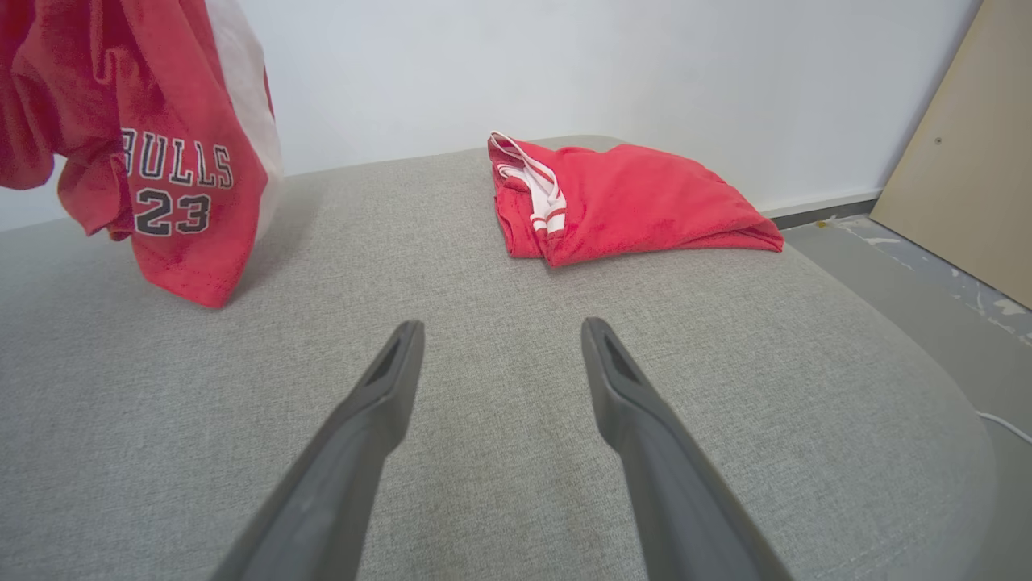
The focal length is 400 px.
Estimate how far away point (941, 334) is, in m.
0.675
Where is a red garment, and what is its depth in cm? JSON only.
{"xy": [589, 204], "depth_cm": 27.5}
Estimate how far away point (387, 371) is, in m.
0.091
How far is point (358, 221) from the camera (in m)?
0.316
